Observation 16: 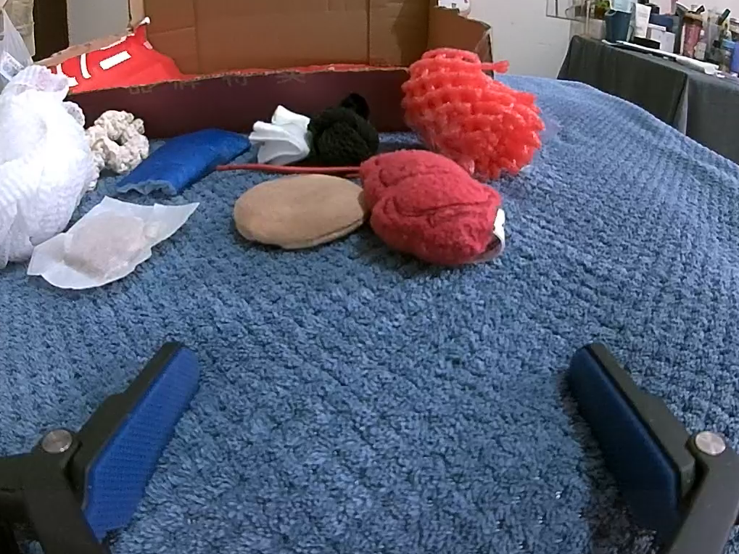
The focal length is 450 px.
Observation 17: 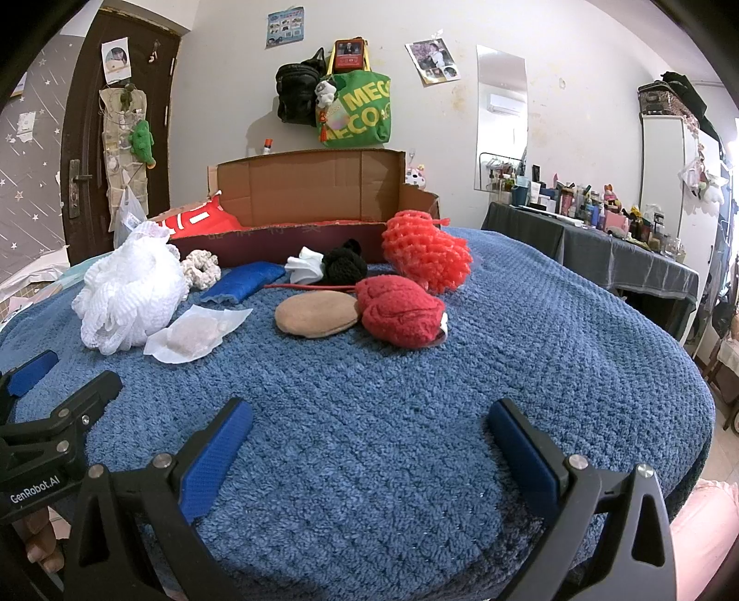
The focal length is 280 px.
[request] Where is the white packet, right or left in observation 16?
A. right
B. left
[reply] B. left
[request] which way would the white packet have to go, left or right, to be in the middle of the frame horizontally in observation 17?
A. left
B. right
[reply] B. right
